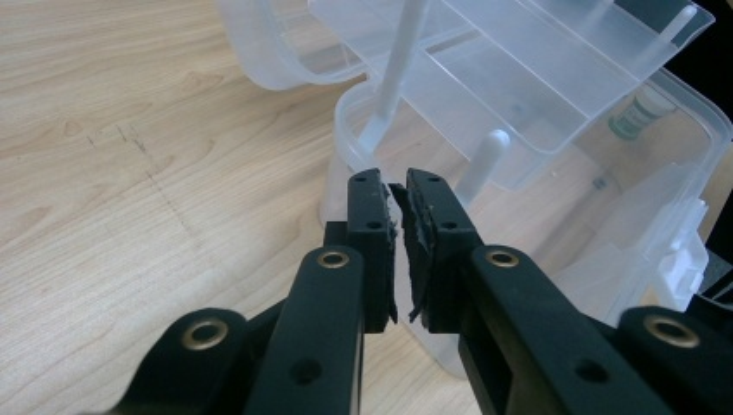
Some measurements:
Question: what's the real distance the spot at pixel (320, 189) to the spot at pixel (554, 225)
Measure in cm. Format: JSON
Answer: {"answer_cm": 21.9}

Question: Find the depth of the spot at pixel (702, 182). Measure in cm. Format: JSON
Answer: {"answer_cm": 26.4}

Question: Is the spot at pixel (320, 189) further away from the camera than the spot at pixel (57, 315)? Format: JSON
Answer: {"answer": true}

Question: Depth of the spot at pixel (337, 301) from the viewer, in cm? Format: JSON
Answer: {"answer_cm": 6.5}

